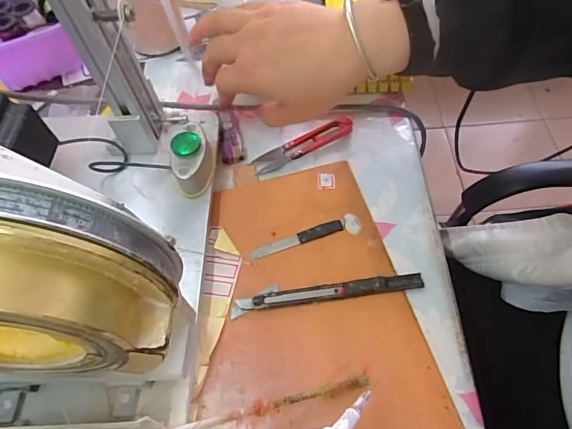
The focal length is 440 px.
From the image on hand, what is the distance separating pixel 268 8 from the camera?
0.35 metres

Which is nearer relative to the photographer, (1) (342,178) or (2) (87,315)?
(2) (87,315)

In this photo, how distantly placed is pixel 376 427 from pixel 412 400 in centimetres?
2.9

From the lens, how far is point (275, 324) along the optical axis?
320mm

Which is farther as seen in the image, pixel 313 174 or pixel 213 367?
pixel 313 174

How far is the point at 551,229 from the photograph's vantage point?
0.33 m

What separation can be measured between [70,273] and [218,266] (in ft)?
0.62

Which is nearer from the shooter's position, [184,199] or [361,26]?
[361,26]

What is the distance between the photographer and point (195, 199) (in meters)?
0.36

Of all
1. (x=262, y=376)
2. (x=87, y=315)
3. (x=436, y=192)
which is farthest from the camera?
(x=436, y=192)

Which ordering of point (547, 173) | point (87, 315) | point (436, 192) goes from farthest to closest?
point (436, 192) > point (547, 173) > point (87, 315)

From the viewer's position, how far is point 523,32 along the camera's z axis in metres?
0.29

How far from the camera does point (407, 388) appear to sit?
0.938 feet

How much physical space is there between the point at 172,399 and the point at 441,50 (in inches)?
11.81

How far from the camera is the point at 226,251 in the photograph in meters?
0.35

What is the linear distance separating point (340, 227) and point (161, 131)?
18.4 centimetres

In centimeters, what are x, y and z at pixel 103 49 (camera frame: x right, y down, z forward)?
(-12.4, -11.3, 31.0)

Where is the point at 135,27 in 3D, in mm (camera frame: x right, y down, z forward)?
(-151, -190, 459)

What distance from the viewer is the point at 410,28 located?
0.982 ft

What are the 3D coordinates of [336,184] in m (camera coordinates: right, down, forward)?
(0.045, -0.027, 0.383)

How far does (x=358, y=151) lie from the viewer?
0.40m

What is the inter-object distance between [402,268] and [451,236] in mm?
110

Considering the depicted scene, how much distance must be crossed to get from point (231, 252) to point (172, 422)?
127 mm
